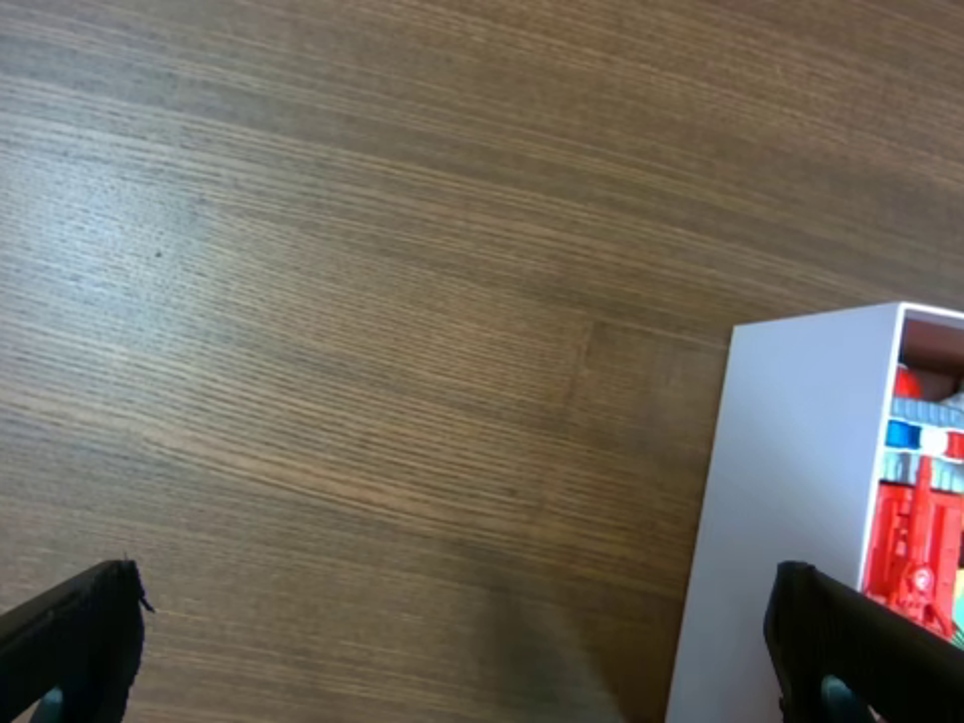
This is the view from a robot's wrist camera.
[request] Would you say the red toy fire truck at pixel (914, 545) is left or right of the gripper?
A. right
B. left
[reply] A. right
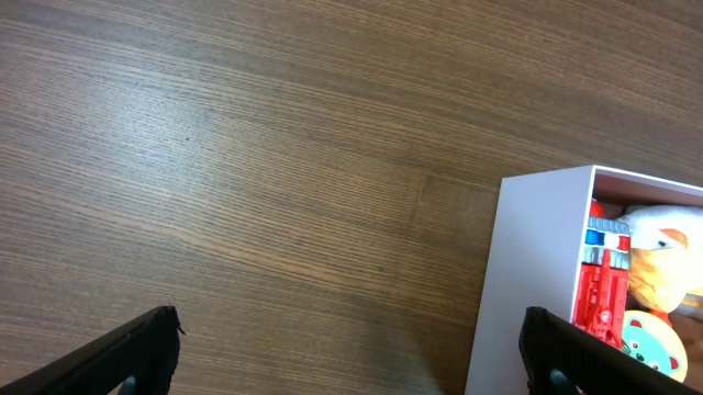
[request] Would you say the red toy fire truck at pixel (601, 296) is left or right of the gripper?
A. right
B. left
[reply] A. right
